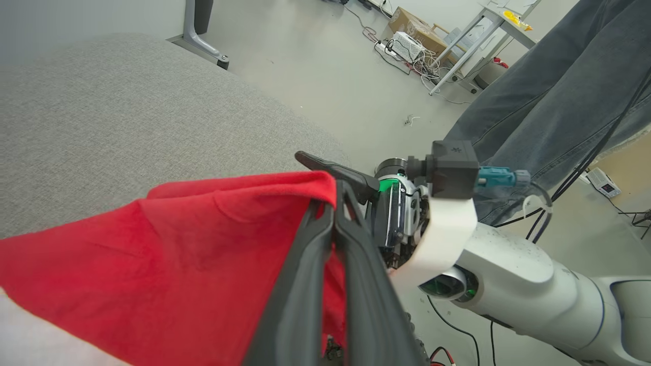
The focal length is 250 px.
I want to know how far pixel <142, 94> is from the camera. Roughly is fine. Tell me briefly.
Answer:
That's 0.33 m.
From this vantage point, how far off is pixel <153, 289>? Roughly is fine. Tell me briefly.
Answer:
It's about 0.18 m away.
Depth of pixel <78, 152> from the viewer? Roughly is fine. Tell me briefly.
Answer:
Looks like 0.24 m.
